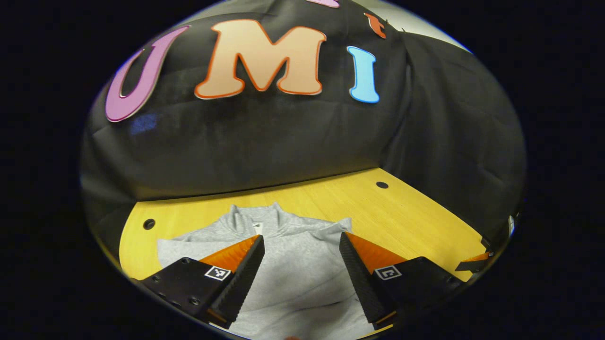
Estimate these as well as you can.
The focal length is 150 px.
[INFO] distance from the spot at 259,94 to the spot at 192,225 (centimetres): 43.8
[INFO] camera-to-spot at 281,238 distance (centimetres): 30.6
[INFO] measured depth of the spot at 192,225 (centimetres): 31.0
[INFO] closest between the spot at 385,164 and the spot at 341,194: spot at 341,194
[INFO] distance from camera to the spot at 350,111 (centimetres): 47.8
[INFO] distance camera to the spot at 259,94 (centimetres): 32.8
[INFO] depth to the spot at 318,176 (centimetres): 56.5
